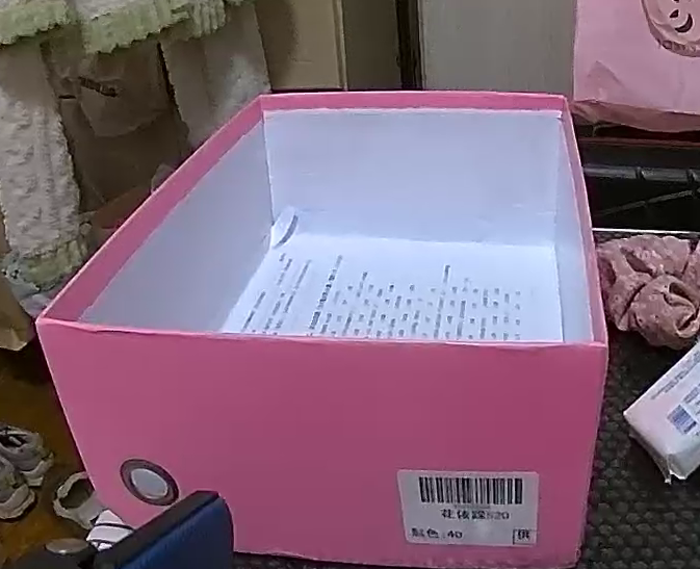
Q1. how far behind pixel (x=166, y=294), depth-wise, is pixel (x=607, y=215)? Round it.
A1. 64 cm

Q2. how far behind pixel (x=591, y=356), depth-wise, is pixel (x=690, y=22)? Round it.
A2. 74 cm

Q3. how far behind pixel (x=351, y=518), depth-wise, is pixel (x=309, y=303)? Round it.
A3. 20 cm

Q4. Find the distance between pixel (x=693, y=4) and the camera. Round it.
A4. 97 cm

Q5. Work out how far pixel (x=309, y=303) is from pixel (x=591, y=356). Round it.
A5. 27 cm

